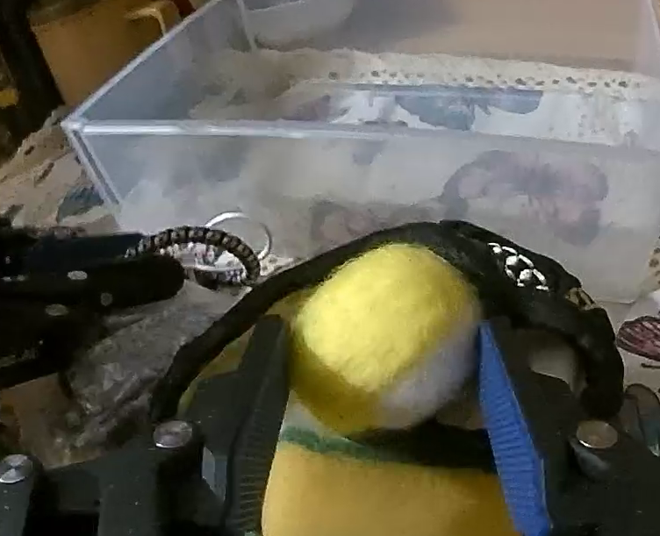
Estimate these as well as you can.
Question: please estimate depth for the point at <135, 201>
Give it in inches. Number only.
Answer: 10.1

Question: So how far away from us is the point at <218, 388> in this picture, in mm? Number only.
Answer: 97

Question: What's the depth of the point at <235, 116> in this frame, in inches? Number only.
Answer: 13.1

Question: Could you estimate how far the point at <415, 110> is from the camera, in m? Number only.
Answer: 0.298

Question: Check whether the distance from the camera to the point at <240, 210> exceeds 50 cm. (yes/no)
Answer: no

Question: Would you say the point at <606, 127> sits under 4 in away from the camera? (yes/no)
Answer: no

